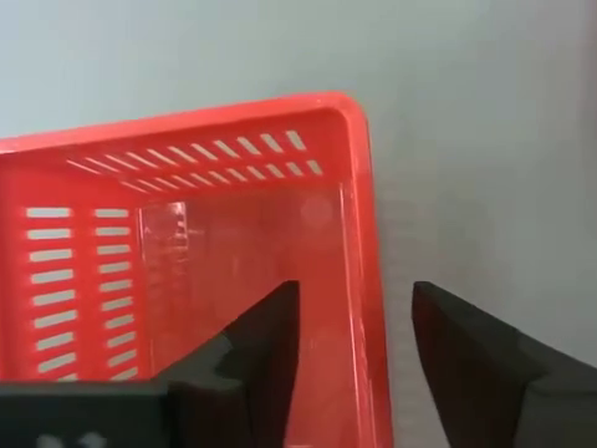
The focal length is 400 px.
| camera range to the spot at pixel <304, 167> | 13.5 cm |
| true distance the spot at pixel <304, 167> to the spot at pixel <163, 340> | 9.4 cm |
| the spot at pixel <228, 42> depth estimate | 16.1 cm |
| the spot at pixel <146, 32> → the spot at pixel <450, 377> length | 17.0 cm |
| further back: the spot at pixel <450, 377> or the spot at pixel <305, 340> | The spot at pixel <305, 340> |
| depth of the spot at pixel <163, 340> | 16.9 cm |
